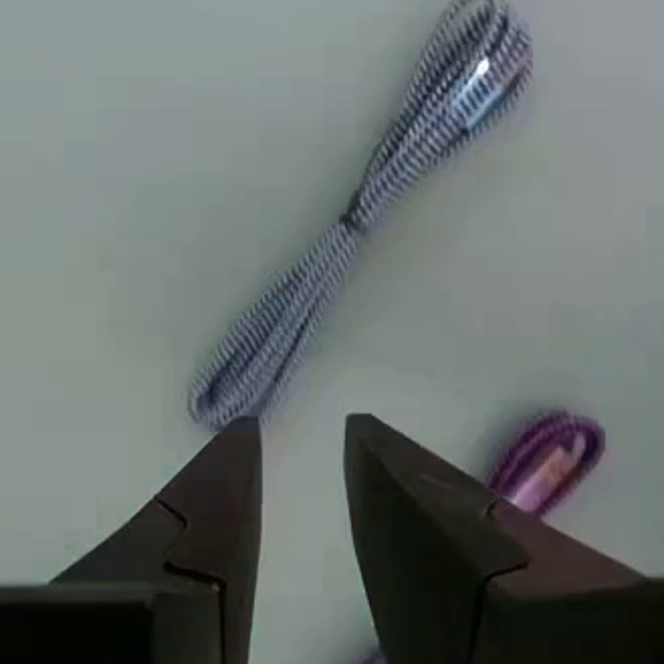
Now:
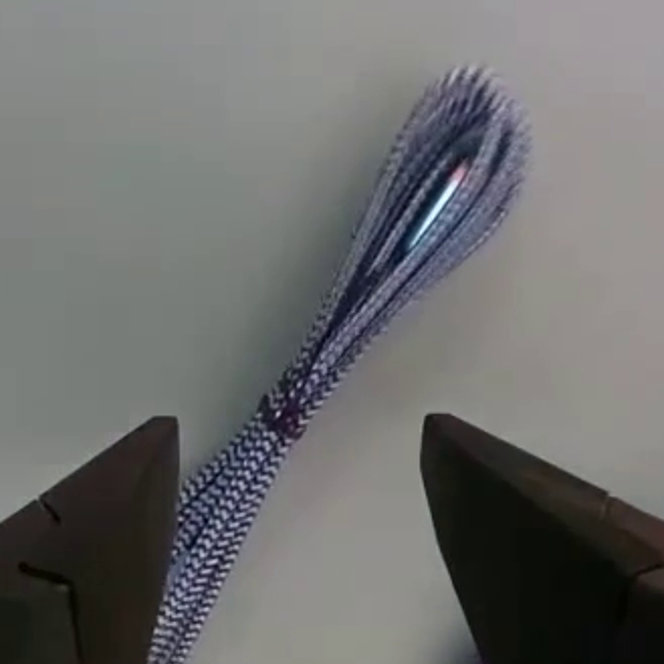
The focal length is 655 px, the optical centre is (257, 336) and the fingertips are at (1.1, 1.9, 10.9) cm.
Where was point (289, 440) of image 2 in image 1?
[364, 235]
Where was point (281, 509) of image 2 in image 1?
[366, 281]
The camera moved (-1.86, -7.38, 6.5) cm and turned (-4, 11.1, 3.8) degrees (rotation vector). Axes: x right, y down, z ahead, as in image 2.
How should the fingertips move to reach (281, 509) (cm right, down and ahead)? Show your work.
In image 1: (366, 281)
Lens distortion: small
With the camera's turn undone = (366, 281) rotated by (4, -11.1, -3.8) degrees = (233, 233)
Disparity in y = 233 - 509 = -276 px
Pixels from centre = 233 - 336 = -103 px
Depth = (focal length * move down - pixels from centre * move ahead) / disparity = (655 * (-7.38) - (-103) * 6.5) / (-276) = (-4833.9 - (-669.5)) / (-276) = -4164.4 / (-276) = 15.1 cm
Right of the camera = (x - centre x) * depth / focal length = (281 - 257) * 15.1 / 655 = 0.6 cm
Down from the camera = (y - centre y) * depth / focal length = (509 - 336) * 15.1 / 655 = 4.0 cm
From the fingertips = (right, down, depth) - fingertips = (0.6, 4.0, 15.1) - (1.1, 1.9, 10.9) = (-0.5, 2.1, 4.2) cm
Between the fingers? no
